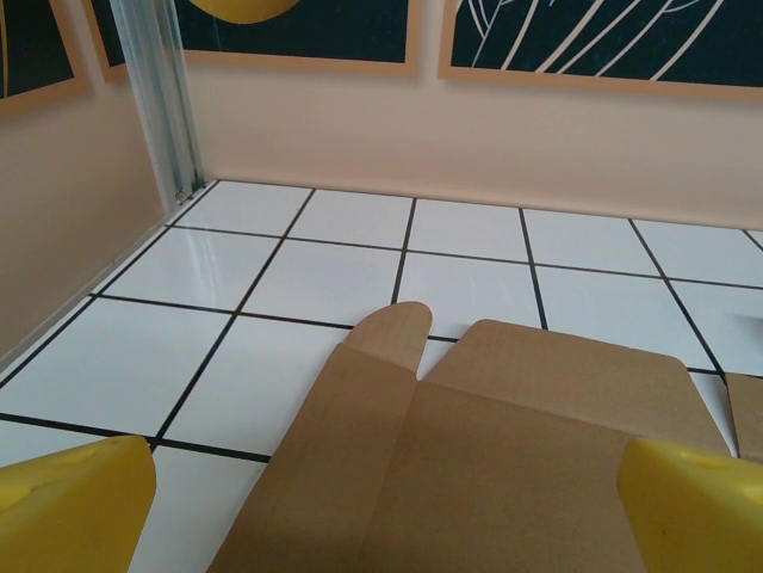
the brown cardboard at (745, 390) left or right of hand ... right
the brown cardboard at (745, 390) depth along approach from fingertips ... 14 centimeters
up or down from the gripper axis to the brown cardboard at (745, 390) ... down
